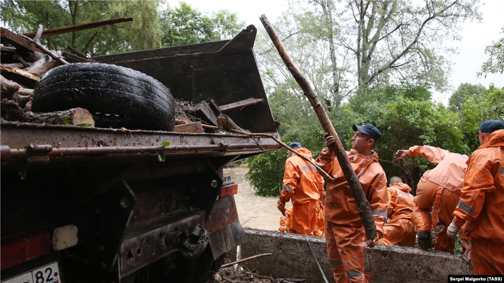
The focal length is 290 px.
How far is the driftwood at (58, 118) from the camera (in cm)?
120.6
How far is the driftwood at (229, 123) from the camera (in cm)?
224.0
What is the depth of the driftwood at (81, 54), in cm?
322.9
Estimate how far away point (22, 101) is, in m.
1.682
